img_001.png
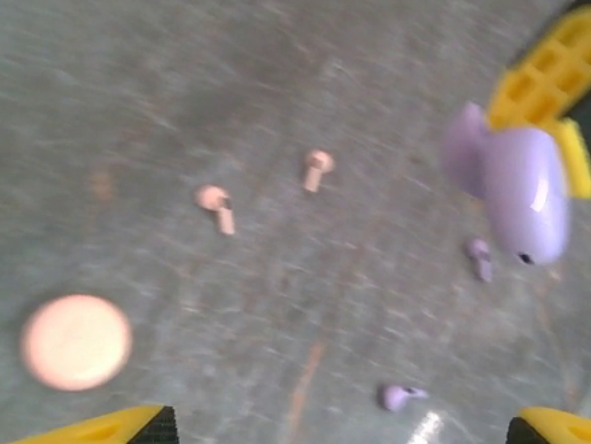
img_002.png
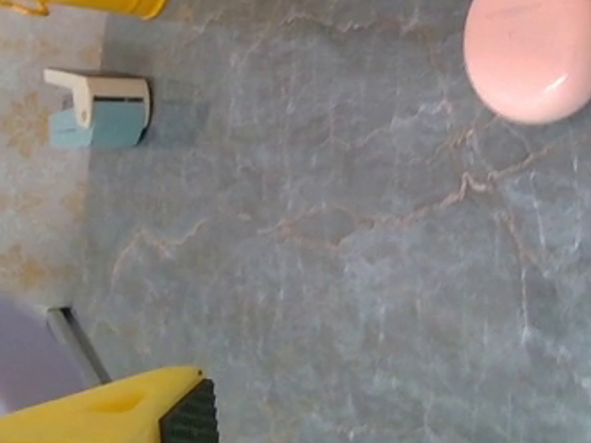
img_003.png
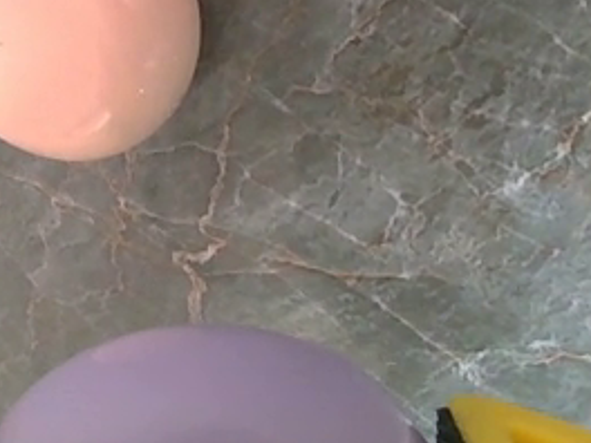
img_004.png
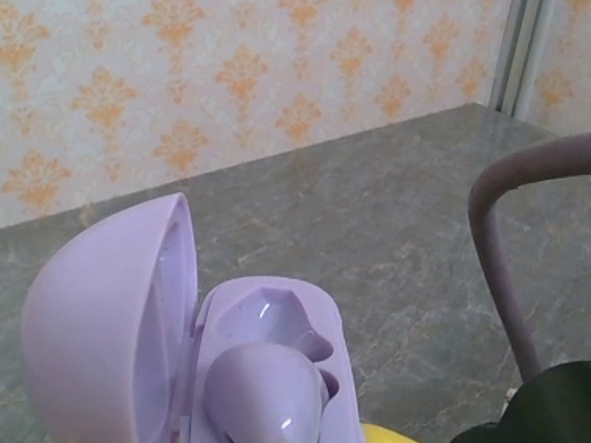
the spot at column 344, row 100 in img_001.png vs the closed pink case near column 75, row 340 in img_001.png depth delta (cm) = 14.9
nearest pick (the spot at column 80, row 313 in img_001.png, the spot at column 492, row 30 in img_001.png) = spot at column 80, row 313 in img_001.png
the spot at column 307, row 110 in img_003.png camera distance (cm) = 13.2
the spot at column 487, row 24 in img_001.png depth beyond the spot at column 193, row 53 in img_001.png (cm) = 13.6
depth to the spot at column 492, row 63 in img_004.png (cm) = 85.2
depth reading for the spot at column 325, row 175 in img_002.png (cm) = 30.8
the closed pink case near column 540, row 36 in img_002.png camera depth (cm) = 17.6
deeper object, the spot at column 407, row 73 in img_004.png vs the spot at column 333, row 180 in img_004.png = spot at column 407, row 73 in img_004.png
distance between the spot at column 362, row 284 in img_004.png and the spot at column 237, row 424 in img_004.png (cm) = 43.2
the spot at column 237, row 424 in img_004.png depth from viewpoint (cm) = 6.2
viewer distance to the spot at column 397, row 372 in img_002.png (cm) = 26.7
